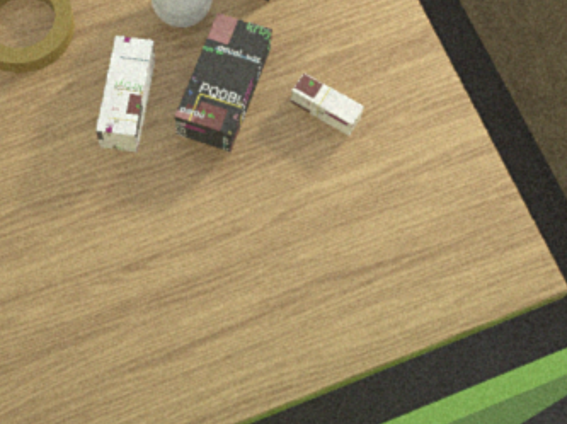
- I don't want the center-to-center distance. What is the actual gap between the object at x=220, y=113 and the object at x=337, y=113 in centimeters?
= 4.1
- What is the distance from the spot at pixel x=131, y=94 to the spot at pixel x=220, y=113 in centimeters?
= 9.5
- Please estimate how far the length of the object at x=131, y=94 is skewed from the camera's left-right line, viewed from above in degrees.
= 83
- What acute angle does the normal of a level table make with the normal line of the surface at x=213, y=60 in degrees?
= 0
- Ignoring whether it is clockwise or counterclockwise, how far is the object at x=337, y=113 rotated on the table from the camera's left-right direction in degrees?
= 31
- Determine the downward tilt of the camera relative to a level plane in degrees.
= 71
